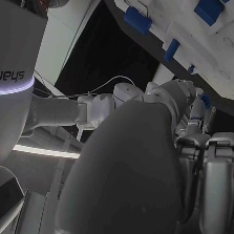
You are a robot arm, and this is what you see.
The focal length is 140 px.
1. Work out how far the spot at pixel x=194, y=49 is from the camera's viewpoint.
20.9 cm
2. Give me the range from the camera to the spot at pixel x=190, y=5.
12.9 cm
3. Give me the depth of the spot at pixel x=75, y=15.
148.6 cm
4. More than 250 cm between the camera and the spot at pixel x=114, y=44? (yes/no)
No
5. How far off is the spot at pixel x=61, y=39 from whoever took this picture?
153.0 cm
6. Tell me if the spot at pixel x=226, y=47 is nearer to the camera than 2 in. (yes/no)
No
